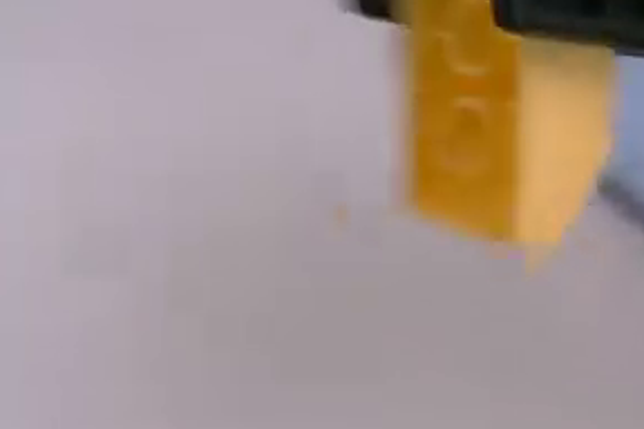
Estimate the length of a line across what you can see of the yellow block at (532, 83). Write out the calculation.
Real size ≈ 3.7 cm
Endpoints: (405, 93), (614, 78)
Apparent size = √((614 - 405)² + (93 - 78)²) = 210 px
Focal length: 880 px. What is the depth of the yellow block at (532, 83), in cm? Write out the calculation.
Depth = focal length · real size / apparent size = 880 · 3.7 / 210 = 15.5 cm
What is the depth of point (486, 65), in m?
0.139
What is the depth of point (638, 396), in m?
0.409
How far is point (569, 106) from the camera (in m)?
0.147
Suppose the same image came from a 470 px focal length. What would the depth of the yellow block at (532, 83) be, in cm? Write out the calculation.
Depth = focal length · real size / apparent size = 470 · 3.7 / 210 = 8.3 cm
